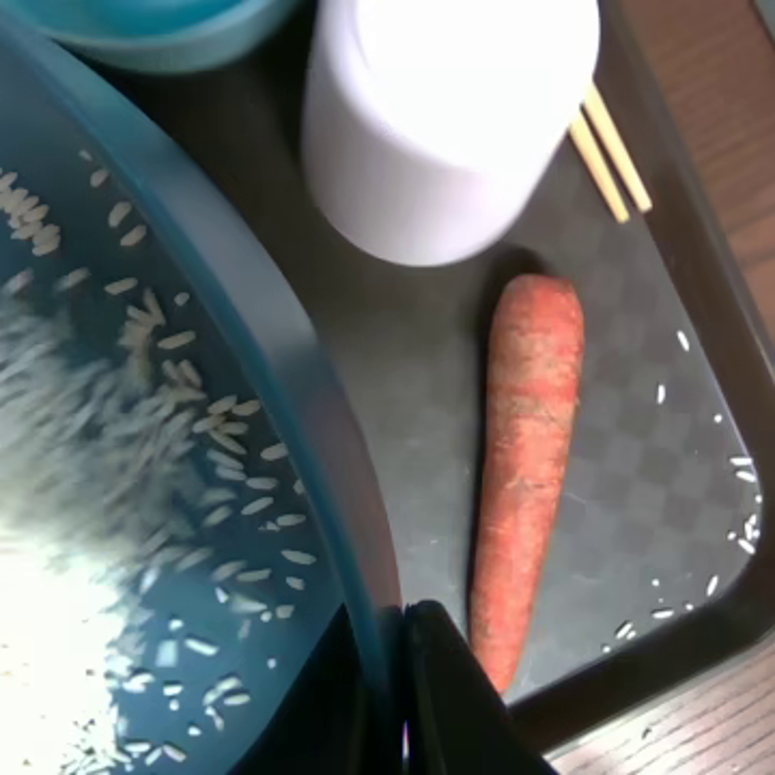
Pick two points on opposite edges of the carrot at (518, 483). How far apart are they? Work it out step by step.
True size: about 2.2 cm
Opposite edges: (482, 480), (559, 488)
Apparent size = sqrt((559 - 482)^2 + (488 - 480)^2) = 77 px
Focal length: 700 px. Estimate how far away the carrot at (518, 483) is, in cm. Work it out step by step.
Depth = focal length * true size / apparent size = 700 * 2.2 / 77 = 20.0 cm
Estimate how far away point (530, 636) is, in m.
0.225
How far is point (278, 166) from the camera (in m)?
0.216
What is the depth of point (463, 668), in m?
0.071
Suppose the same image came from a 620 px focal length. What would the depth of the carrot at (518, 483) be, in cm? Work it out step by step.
Depth = focal length * true size / apparent size = 620 * 2.2 / 77 = 17.7 cm
